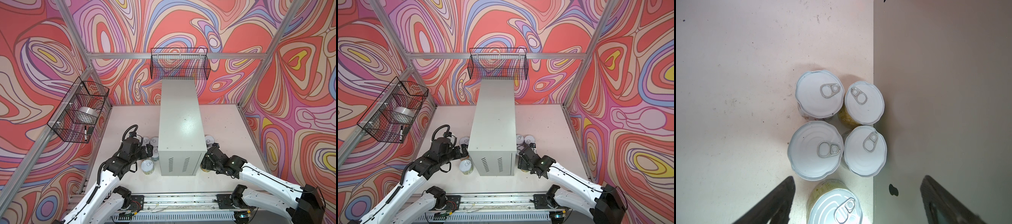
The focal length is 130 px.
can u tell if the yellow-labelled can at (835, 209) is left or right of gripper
left
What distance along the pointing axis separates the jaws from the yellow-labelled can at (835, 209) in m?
0.037
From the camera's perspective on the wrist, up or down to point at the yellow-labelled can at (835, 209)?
down
